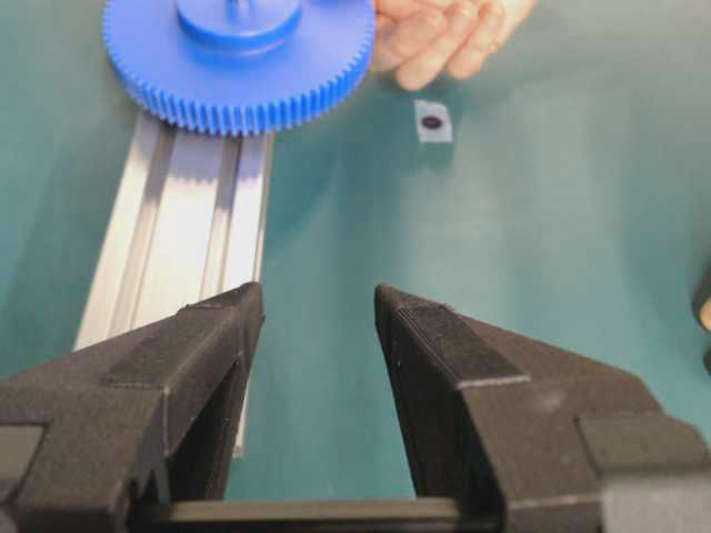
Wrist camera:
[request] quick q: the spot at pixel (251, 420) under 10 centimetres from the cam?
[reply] no
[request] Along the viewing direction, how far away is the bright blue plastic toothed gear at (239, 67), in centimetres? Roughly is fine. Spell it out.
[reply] thirty centimetres
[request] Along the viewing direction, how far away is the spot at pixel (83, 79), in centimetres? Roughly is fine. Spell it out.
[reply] thirty-nine centimetres
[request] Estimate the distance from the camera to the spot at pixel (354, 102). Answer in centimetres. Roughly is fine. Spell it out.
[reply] thirty-nine centimetres
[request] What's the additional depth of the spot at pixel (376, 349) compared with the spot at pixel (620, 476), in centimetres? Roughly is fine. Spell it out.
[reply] twenty centimetres
